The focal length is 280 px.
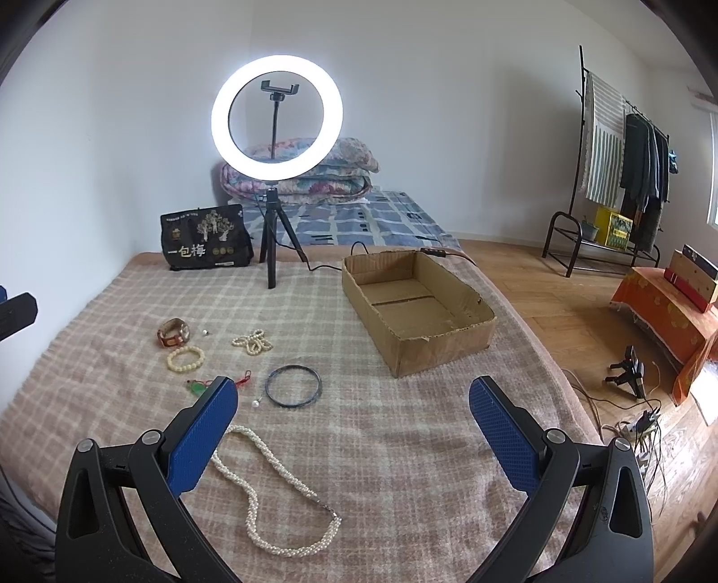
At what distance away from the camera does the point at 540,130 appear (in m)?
1.367

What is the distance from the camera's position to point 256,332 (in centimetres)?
41.2

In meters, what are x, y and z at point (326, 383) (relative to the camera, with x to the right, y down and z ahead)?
(-0.032, 0.107, 0.333)

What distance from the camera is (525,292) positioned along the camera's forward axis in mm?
1219

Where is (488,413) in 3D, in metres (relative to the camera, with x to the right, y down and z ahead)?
(0.050, 0.043, 0.087)

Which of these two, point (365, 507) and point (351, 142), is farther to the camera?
point (351, 142)

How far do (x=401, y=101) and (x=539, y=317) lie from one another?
143.8 centimetres

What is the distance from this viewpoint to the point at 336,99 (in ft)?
1.312

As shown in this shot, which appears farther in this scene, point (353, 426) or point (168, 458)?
point (353, 426)

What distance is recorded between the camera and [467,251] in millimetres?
1648

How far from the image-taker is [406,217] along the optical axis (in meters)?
1.108

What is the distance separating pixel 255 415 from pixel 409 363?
0.641ft

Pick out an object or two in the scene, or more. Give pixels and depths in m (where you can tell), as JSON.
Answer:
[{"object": "orange-draped stand", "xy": [669, 309]}, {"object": "open cardboard box", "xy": [418, 305], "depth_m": 0.483}, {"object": "long pearl necklace", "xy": [269, 493]}, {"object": "dark ring bangle", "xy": [293, 386]}]

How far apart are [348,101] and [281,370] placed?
5.387 ft

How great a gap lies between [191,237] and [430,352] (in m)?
0.586

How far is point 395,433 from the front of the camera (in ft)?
0.889

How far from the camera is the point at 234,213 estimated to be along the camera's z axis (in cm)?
57.0
